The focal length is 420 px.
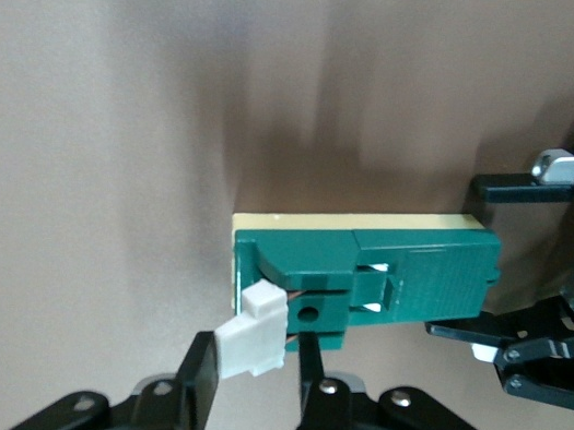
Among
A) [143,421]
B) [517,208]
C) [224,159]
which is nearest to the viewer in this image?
[143,421]

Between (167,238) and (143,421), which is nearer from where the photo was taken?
(143,421)

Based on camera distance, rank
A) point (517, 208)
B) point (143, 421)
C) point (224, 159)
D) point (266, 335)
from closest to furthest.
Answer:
point (143, 421) < point (266, 335) < point (224, 159) < point (517, 208)

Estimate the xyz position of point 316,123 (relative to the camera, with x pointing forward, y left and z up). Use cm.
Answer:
(18.1, -1.3, 3.9)

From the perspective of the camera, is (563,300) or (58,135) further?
(563,300)

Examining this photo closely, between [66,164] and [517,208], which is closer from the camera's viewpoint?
[66,164]

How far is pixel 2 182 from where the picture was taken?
6.99 inches

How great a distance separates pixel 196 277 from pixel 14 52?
0.12m

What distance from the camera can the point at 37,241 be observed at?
191 millimetres

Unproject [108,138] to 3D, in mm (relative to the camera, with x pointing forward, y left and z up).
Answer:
(174, 73, 32)

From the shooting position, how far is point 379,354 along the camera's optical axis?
24.6cm

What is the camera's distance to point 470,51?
0.571 ft

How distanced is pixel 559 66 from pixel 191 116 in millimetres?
160

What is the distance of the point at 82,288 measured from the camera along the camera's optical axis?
20.5cm

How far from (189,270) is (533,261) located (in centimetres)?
18.2

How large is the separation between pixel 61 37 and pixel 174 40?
0.04 meters

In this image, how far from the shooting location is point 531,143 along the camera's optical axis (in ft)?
0.64

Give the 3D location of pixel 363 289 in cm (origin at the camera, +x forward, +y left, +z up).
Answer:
(18.4, -3.3, -3.3)

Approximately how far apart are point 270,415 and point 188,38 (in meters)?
0.22

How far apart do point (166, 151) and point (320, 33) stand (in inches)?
3.12

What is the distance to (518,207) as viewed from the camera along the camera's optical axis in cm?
21.2

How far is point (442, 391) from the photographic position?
0.877 ft

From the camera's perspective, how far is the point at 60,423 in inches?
4.05
